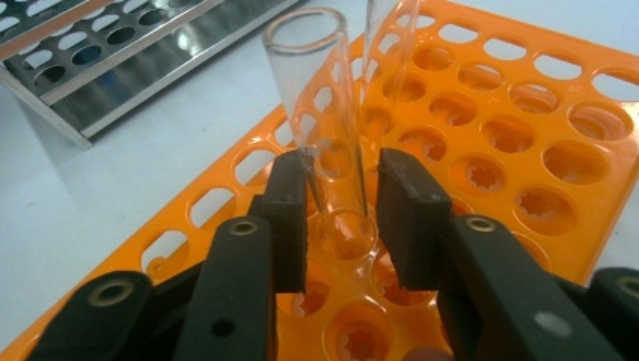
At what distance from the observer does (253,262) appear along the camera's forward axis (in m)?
0.061

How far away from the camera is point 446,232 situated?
7.3cm

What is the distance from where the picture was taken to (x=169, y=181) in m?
0.192

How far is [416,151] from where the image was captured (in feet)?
0.403

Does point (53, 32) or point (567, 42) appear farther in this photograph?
point (53, 32)

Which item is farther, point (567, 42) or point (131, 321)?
point (567, 42)

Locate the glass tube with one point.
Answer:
(320, 136)

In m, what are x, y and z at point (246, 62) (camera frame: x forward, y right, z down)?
(0.241, -0.053, -0.087)

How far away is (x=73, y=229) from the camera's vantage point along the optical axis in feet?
0.601

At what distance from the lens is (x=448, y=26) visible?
16.2 centimetres

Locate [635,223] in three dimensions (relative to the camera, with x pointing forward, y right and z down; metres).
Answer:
(0.145, 0.141, 0.019)

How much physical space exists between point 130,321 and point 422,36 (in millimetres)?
158

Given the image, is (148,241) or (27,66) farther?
(27,66)

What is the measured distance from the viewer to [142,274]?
2.45 inches

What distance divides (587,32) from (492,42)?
0.112 metres

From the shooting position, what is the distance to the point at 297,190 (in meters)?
0.079

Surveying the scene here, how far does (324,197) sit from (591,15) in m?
0.250

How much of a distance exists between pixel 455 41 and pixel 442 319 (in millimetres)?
135
